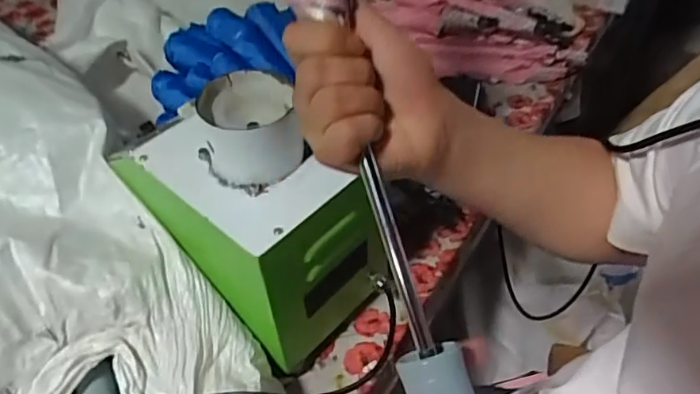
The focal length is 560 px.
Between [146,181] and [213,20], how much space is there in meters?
0.34

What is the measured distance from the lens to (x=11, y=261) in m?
0.53

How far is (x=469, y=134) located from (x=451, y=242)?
391 millimetres

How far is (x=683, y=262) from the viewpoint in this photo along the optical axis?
32.6cm

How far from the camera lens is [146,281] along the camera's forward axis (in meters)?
0.56

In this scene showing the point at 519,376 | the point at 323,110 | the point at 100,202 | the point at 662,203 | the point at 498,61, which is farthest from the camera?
the point at 519,376

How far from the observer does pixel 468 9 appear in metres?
0.94

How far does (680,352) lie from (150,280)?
1.510 ft

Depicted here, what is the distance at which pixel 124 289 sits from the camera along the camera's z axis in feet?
1.78

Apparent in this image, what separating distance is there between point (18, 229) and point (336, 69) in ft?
1.44

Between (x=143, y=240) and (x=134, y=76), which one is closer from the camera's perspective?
(x=143, y=240)

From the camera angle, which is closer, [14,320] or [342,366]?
[14,320]

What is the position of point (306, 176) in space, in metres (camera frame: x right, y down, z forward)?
(-0.039, -0.019, 0.500)

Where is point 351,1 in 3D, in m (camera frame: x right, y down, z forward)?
(0.001, -0.111, 0.318)

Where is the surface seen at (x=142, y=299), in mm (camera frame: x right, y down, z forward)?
(-205, 101, 549)

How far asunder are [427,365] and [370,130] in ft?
0.42

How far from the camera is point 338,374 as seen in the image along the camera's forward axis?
62.2 centimetres

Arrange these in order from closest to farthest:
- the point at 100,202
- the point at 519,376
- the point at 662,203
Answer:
the point at 662,203 → the point at 100,202 → the point at 519,376

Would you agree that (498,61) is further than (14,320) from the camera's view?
Yes

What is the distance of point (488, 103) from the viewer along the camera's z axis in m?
0.90

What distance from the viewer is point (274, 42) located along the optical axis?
0.71m

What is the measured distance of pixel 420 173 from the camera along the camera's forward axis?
0.34 meters

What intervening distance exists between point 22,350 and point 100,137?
24.4 centimetres
